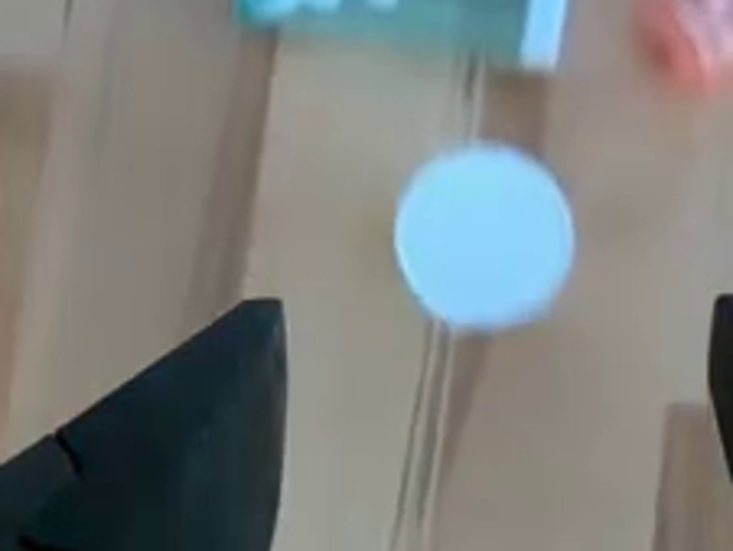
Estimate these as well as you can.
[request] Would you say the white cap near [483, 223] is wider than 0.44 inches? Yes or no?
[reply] Yes.
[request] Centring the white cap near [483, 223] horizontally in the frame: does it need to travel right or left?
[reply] left
